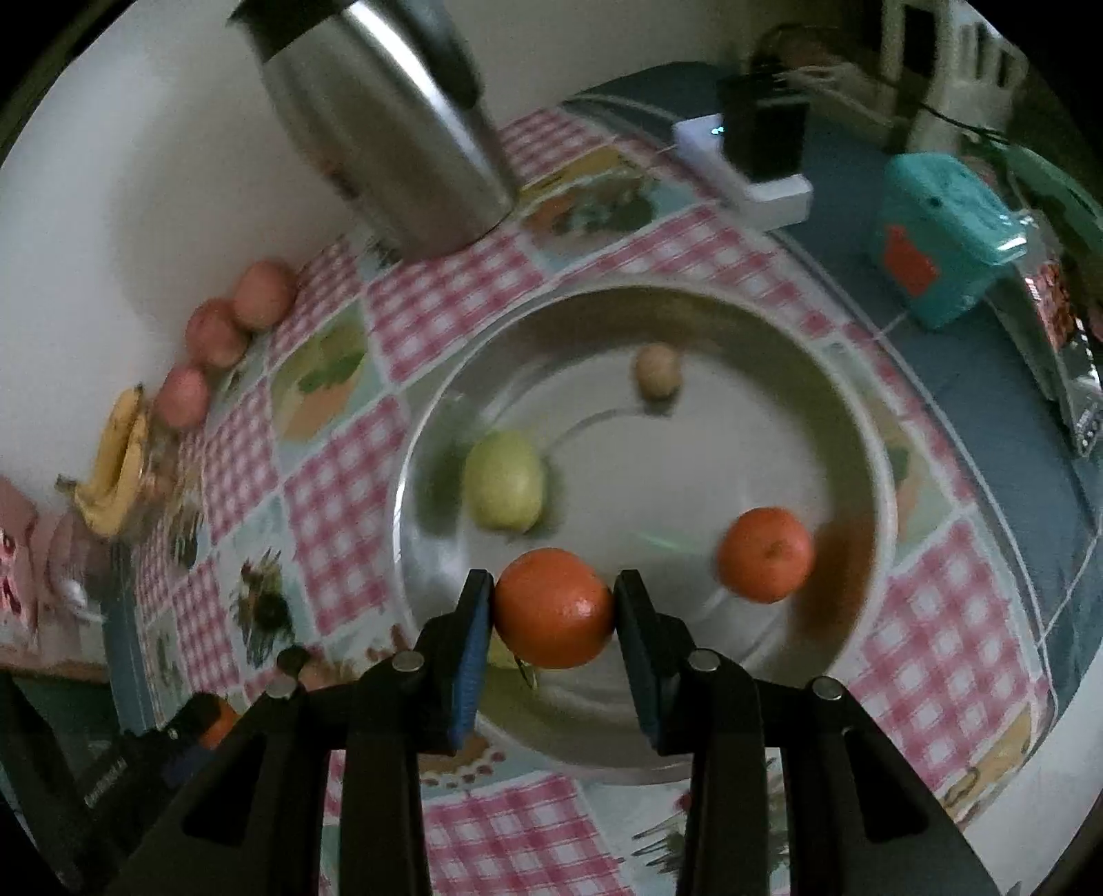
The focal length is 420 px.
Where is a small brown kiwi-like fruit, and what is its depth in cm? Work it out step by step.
Pixel: (657, 371)
Opposite edges: (658, 343), (658, 400)
Apparent size = 400 - 343 = 57 px
Actual size ≈ 2.8 cm
Distance = focal length * actual size / apparent size = 420 * 2.8 / 57 = 20.6 cm
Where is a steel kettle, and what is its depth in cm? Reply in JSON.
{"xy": [386, 131], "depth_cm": 18.3}
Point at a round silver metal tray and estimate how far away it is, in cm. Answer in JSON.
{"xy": [855, 427], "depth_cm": 14.5}
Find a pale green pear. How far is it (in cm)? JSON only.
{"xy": [503, 489], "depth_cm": 18.4}
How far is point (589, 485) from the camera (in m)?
0.208
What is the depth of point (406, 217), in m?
0.249
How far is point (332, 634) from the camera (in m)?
0.232
